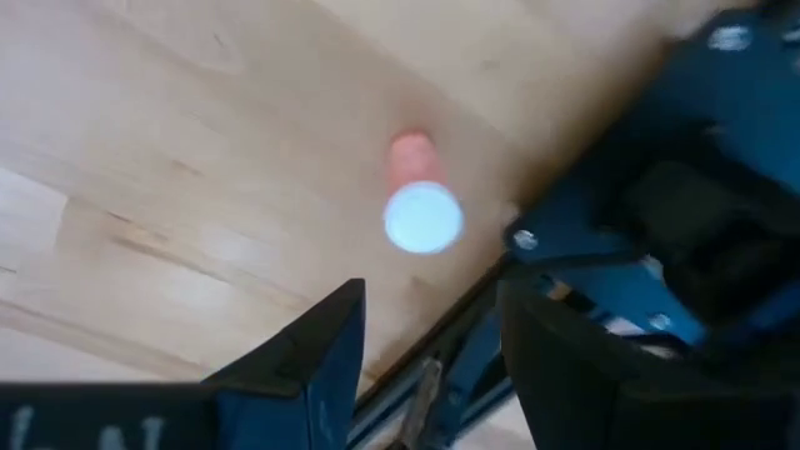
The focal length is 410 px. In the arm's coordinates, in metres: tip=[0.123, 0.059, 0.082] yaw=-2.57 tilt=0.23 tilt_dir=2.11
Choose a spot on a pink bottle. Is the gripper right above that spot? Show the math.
Pink bottle: pixel (419, 199)
Where the gripper would land: (430, 222)
Gap right in the picture ≈ -0.004 m
Gap up in the picture ≈ 0.009 m
Picture right, in the arm's axes = (cos(yaw), sin(yaw)) = (cos(-2.57), sin(-2.57)) = (-0.841, -0.541)
Picture up, in the arm's axes = (-sin(yaw), cos(yaw)) = (0.541, -0.841)
Move = gap right · picture right + gap up · picture up = -0.004 · (-0.841, -0.541) + 0.009 · (0.541, -0.841) = (0.008, -0.005) m
New position = tip + move = (0.123, 0.059) + (0.008, -0.005) = (0.131, 0.054) m
Distance to move = √(0.008² + (-0.005)²) = 0.009 m
Lined up (within 0.02 m)? 0.009 < 0.02, so yes
